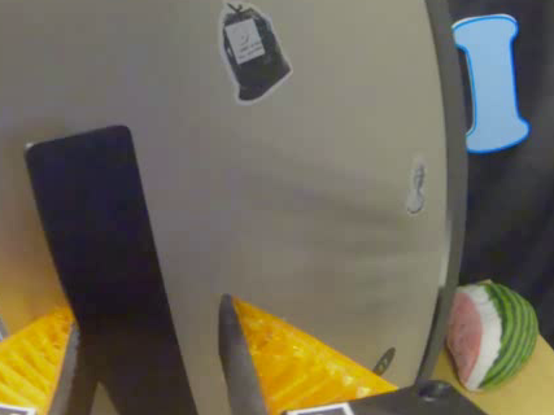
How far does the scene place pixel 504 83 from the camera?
0.77m

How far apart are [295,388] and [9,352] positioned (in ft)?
0.26

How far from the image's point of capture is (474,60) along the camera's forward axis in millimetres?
751

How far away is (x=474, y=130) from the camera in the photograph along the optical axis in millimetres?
817

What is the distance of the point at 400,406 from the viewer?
0.272 ft

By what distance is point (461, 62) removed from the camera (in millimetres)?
759

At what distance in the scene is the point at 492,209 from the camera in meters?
0.90

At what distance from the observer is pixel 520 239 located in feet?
3.04

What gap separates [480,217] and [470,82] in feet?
1.13

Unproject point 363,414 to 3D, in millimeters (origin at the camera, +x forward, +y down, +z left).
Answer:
(82, 52, -22)

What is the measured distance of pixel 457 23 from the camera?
72.9cm

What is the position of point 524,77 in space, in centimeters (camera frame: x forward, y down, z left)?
(75.9, -27.5, -54.8)

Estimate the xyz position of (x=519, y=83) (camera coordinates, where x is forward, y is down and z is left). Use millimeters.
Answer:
(765, -260, -533)

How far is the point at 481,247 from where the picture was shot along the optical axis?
94.5 cm
